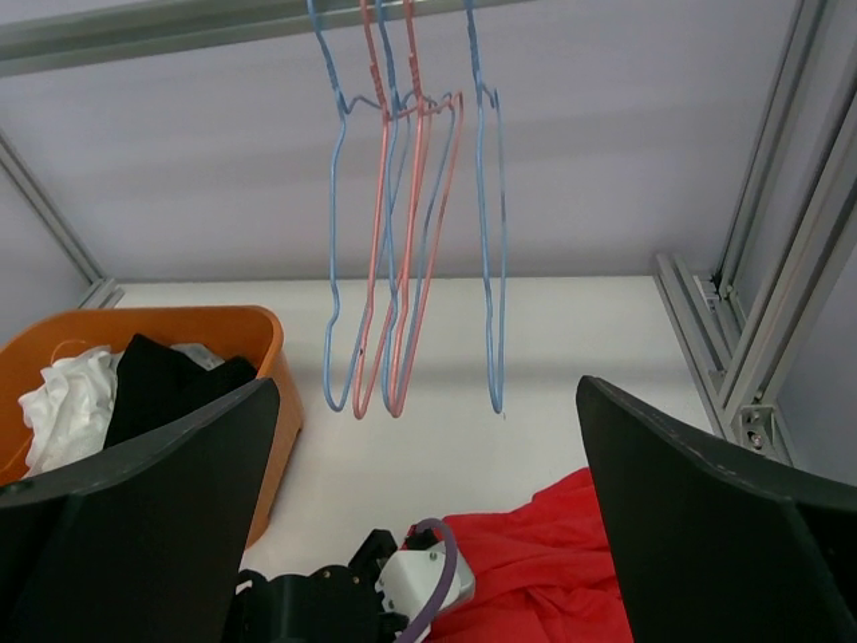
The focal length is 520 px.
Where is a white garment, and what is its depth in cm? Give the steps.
Position in the image: (67, 411)
Opposite edges: (24, 419), (112, 402)
Span in pixels = √((112 − 24)² + (419 − 402)²) = 90 px
Physical span ≈ 10.3 cm
Depth = focal length × physical span ÷ span in pixels = 520 × 10.3 ÷ 90 = 59.5 cm
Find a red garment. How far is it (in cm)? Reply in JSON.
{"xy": [540, 559], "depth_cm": 50.6}
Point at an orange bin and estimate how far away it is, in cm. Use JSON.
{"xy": [248, 331], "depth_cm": 67.6}
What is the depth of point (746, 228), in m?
0.77
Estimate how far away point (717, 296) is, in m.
0.83
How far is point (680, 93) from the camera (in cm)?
67.1
